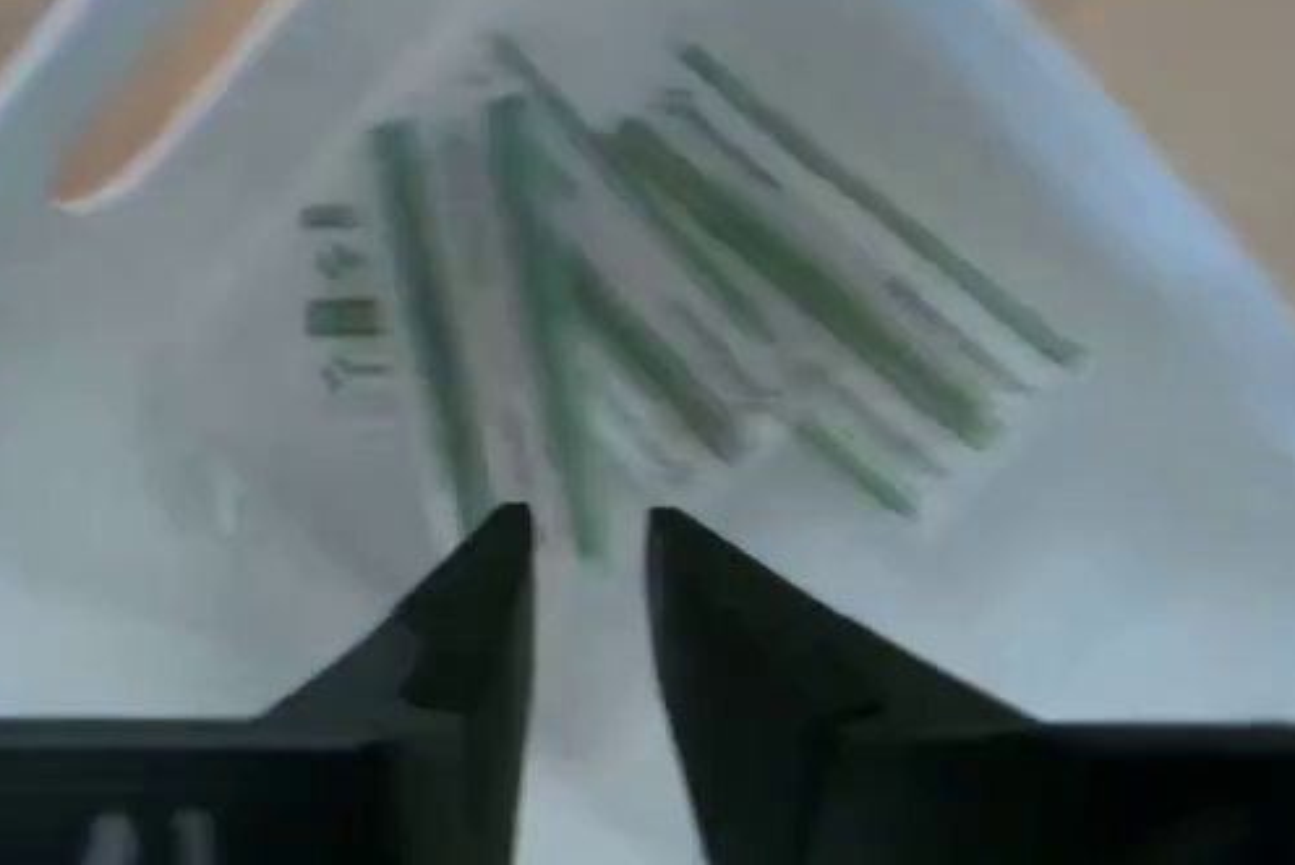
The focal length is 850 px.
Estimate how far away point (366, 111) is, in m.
0.156
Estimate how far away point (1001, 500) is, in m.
0.173
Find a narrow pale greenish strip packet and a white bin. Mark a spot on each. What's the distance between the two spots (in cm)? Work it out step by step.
Narrow pale greenish strip packet: pixel (771, 121), depth ≈ 15.9 cm
White bin: pixel (45, 411), depth ≈ 15.6 cm
Gap in the image plane ≈ 14.6 cm
Depth gap = 15.9 − 15.6 = 0.3 cm
Straight-line distance = √(gap in the image plane² + depth gap²) = √(14.6² + 0.3²) = 14.6 cm
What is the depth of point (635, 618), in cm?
17.3
